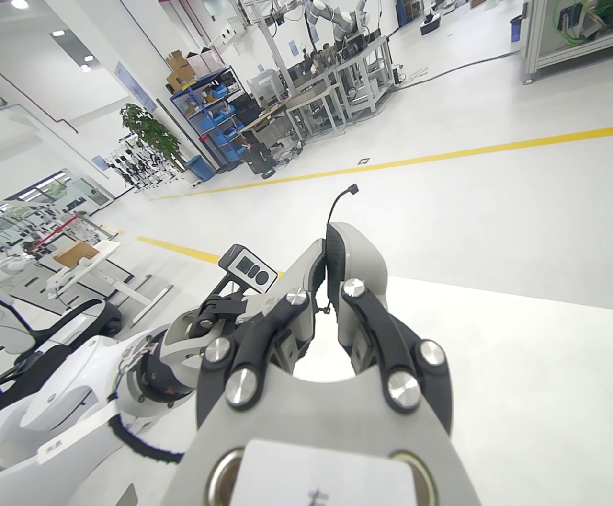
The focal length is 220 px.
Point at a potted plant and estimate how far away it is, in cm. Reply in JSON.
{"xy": [137, 120], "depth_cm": 418.4}
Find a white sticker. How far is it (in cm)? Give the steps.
Location: (278, 473)
Edge pixels: (239, 472), (411, 472)
Span in the image = 411 − 239 = 172 px
Real span ≈ 3.5 cm
Depth = focal length × real span / span in the image = 220 × 3.5 / 172 = 4.5 cm
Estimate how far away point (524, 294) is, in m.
0.93
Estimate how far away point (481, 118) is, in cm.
203.8
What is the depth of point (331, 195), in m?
2.25
